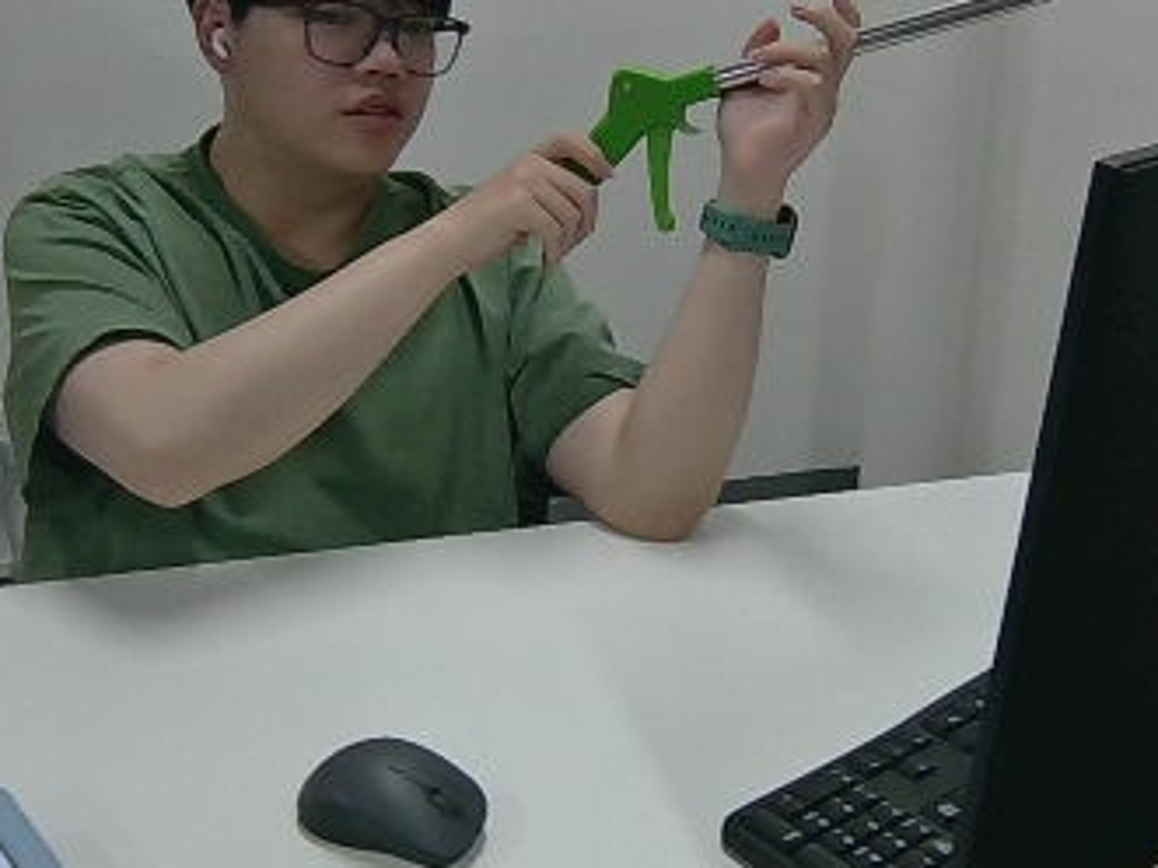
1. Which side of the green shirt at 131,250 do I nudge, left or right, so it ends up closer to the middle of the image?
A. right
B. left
B
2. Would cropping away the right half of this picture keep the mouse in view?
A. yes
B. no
A
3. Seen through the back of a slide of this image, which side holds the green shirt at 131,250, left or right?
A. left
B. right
B
